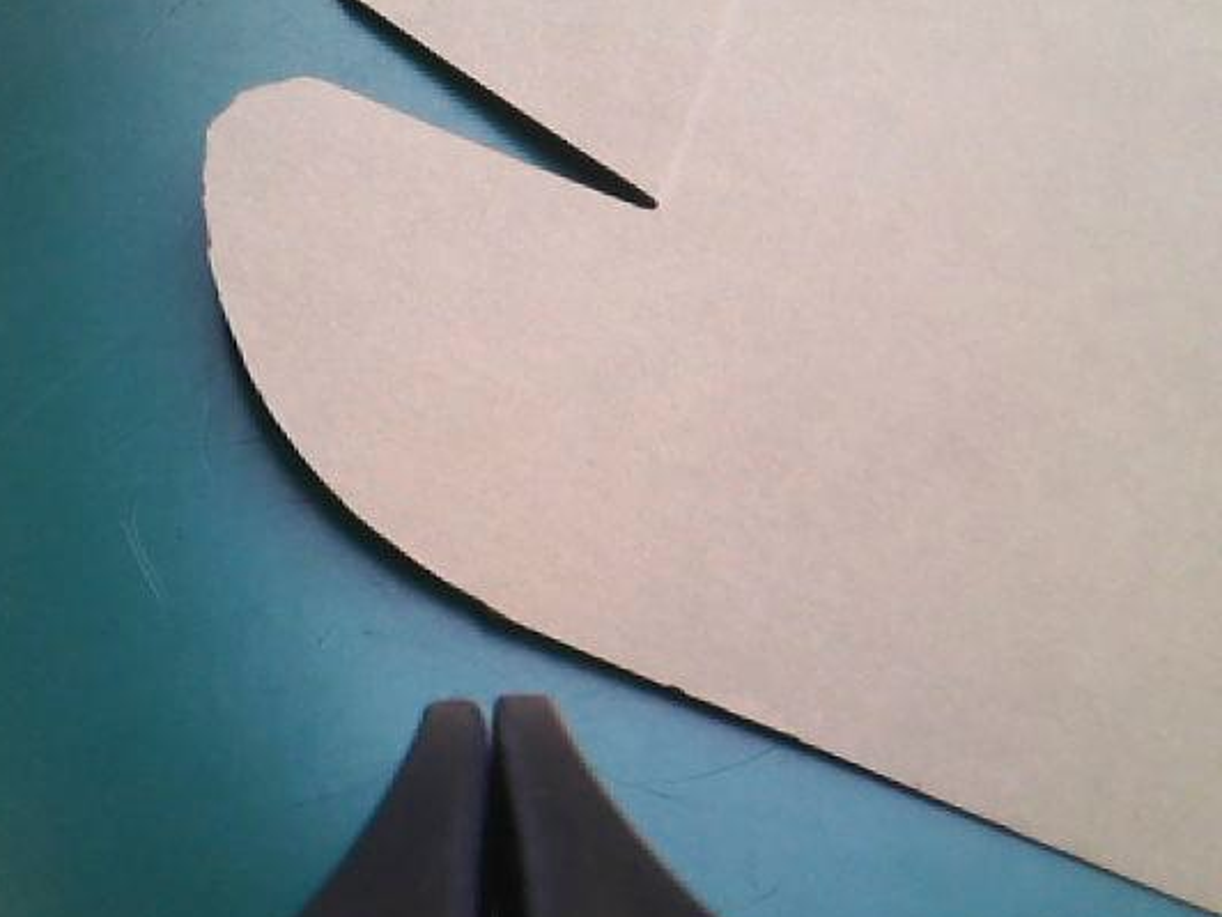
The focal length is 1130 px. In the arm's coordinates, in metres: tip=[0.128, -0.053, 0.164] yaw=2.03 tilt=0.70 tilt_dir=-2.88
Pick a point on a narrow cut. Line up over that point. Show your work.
Narrow cut: pixel (557, 164)
Going straight down, the gripper lands at: (411, 822)
Error right in the image ≈ 0.034 m
Error up in the image ≈ 0.141 m
Image right, in the arm's axes = (cos(yaw), sin(yaw)) = (cos(2.03), sin(2.03)) = (-0.443, 0.896)
Image up, in the arm's axes = (-sin(yaw), cos(yaw)) = (-0.896, -0.443)
Move = error right * image right + error up * image up = 0.034 * (-0.443, 0.896) + 0.141 * (-0.896, -0.443) = (-0.141, -0.032) m
Target = tip + move = (0.128, -0.053) + (-0.141, -0.032) = (-0.013, -0.085) m
Length of the move = sqrt((-0.141)^2 + (-0.032)^2) = 0.145 m
Already lined up (within 0.02 m)? 0.145 >= 0.02, so no
